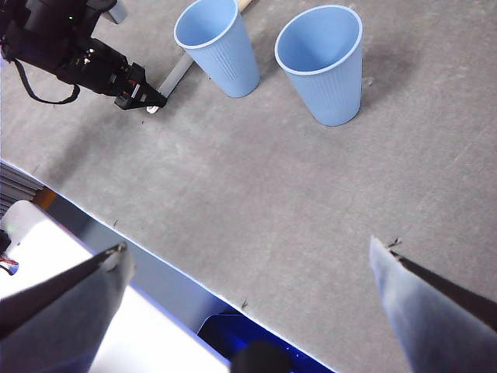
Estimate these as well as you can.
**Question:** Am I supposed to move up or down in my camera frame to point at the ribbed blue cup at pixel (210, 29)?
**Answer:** up

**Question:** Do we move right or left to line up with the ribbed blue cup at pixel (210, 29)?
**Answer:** left

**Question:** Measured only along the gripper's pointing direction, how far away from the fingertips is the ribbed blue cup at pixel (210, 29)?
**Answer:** 36.9 centimetres

